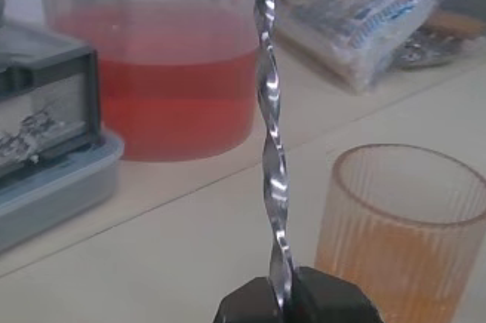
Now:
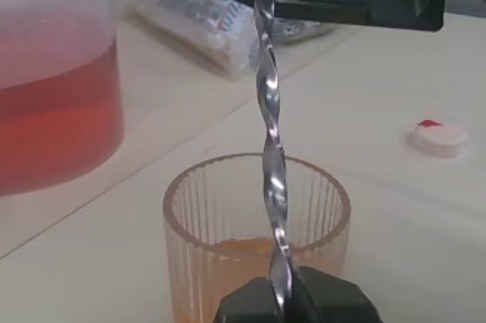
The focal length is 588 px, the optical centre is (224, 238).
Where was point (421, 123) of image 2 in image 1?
out of view
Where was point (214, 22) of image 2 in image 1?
[344, 39]
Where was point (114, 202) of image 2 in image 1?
[244, 182]
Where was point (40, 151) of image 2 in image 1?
[187, 127]
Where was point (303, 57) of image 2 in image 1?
[421, 82]
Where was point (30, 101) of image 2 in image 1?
[189, 81]
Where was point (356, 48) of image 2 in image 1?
[473, 82]
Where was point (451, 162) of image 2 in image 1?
out of view
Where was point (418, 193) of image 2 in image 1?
out of view
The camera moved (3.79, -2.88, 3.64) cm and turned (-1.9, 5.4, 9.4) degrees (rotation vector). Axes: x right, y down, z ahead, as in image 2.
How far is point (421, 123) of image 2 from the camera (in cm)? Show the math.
In image 1: out of view, so can't triangulate
Depth by eye ≈ 43.0 cm
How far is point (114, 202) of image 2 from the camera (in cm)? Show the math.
In image 1: (244, 182)
Lens distortion: small
Without the rotation = (244, 182) rotated by (1.9, -5.4, -9.4) degrees = (178, 164)
Parallax in x = 178 - 114 = 64 px
Pixels from centre = 178 - 224 = -46 px
Depth = (focal length * move right - pixels from centre * move ahead) / parallax = (588 * 3.79 - (-46) * 3.64) / 64 = (2228.52 - (-167.44)) / 64 = 2395.96 / 64 = 37.4 cm
